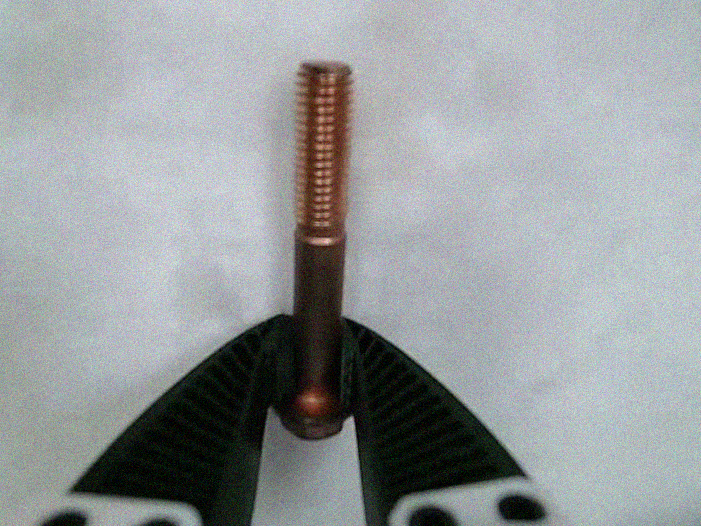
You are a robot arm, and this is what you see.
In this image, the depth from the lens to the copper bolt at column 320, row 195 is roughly 102 millimeters.
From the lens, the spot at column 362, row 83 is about 109 millimeters away.
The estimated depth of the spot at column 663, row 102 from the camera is 122 millimeters.
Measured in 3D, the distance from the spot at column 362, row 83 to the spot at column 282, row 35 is 18 millimeters.
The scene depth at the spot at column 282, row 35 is 103 millimeters.
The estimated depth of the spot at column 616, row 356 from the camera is 151 millimeters.
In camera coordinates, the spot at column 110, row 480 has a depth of 83 millimeters.
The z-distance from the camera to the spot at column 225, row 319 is 125 millimeters.
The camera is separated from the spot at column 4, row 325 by 117 millimeters.
